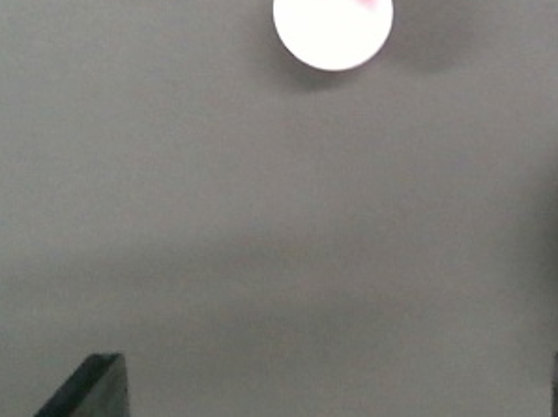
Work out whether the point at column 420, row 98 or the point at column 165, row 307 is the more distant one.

The point at column 165, row 307

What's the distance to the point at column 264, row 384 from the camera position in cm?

About 63.3 centimeters

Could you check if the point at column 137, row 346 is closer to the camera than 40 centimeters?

Nope

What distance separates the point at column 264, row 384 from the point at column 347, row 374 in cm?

About 7.0 centimeters

